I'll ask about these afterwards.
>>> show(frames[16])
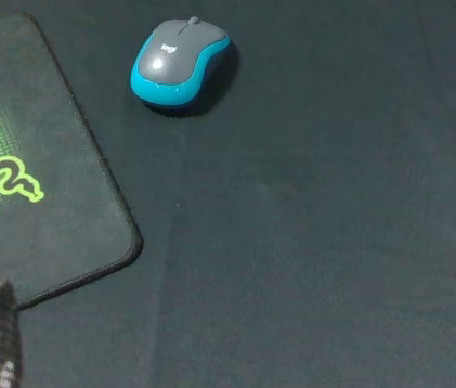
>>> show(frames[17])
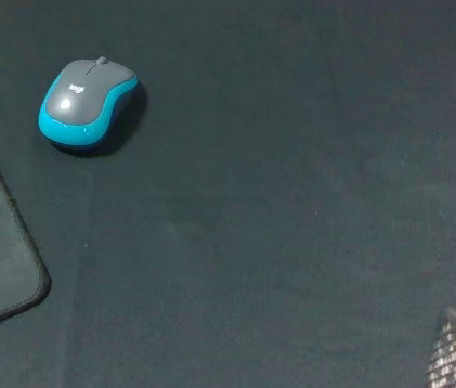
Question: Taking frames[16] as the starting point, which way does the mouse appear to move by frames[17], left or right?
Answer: left

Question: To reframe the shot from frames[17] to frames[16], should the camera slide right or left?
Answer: left

